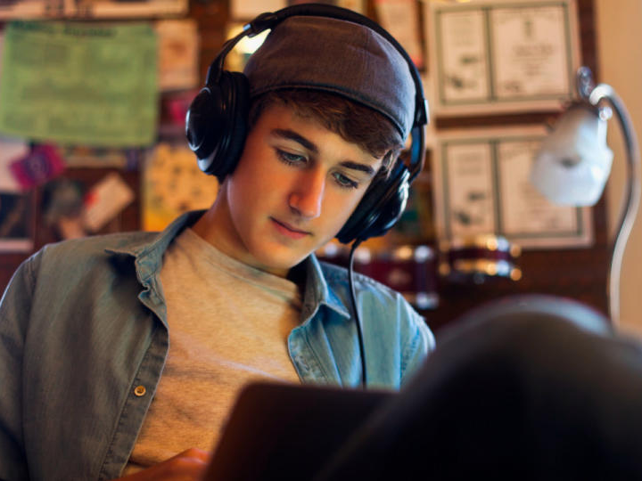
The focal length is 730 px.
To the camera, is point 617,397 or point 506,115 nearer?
point 617,397

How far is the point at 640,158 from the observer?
186cm

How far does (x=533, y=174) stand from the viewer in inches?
63.8

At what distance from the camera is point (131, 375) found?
0.81 metres

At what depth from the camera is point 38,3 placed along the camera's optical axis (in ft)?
6.35

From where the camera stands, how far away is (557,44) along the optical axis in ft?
6.22

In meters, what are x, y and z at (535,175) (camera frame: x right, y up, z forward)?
(0.48, 0.15, 1.62)

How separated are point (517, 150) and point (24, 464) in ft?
4.74

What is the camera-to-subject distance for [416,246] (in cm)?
186

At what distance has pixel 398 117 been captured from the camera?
0.88 metres

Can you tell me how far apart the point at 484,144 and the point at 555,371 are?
5.58 feet

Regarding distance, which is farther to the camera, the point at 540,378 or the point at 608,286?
the point at 608,286

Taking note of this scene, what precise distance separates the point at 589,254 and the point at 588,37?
1.85 feet

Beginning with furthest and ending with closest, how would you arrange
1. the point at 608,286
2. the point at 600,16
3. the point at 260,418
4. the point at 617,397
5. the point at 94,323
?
the point at 600,16 > the point at 608,286 > the point at 94,323 > the point at 260,418 > the point at 617,397

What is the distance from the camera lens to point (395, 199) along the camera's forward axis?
0.96m

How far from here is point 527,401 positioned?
252 mm

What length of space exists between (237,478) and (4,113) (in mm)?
1803

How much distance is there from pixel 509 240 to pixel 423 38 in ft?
1.88

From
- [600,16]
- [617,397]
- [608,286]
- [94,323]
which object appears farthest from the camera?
[600,16]

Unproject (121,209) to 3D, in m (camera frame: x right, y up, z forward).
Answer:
(-0.52, 0.08, 1.90)

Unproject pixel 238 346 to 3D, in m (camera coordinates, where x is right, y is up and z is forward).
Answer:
(-0.10, -0.13, 0.89)

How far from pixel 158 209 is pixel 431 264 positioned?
71 centimetres

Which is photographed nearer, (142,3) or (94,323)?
(94,323)
